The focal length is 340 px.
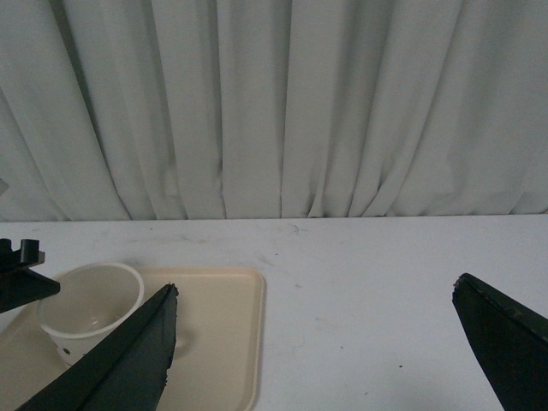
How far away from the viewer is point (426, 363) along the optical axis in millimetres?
375

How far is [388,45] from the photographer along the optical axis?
44.5 centimetres

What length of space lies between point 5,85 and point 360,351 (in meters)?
0.59

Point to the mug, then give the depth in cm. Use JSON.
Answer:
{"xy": [89, 299], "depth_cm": 38.3}

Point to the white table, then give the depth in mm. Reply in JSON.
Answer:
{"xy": [386, 282], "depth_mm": 488}

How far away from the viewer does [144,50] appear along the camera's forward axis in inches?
17.96

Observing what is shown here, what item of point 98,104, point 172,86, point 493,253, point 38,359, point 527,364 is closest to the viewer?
point 527,364

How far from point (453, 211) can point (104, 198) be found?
2.101ft

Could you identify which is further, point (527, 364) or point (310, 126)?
point (310, 126)

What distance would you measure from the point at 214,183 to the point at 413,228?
359mm

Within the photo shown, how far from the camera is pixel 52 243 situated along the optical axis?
0.59m

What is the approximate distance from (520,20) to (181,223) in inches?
23.43

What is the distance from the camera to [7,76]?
18.54 inches

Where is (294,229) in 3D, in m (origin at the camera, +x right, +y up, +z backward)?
(0.036, -0.036, -0.609)

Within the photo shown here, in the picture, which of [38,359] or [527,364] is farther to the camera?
[38,359]

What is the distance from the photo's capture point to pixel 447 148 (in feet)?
1.76

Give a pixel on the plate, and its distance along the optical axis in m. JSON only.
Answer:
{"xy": [223, 342], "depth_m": 0.399}

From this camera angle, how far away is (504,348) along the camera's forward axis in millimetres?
80

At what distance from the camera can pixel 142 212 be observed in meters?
0.64

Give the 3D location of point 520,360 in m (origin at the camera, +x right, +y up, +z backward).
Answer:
(0.055, -0.034, -0.076)
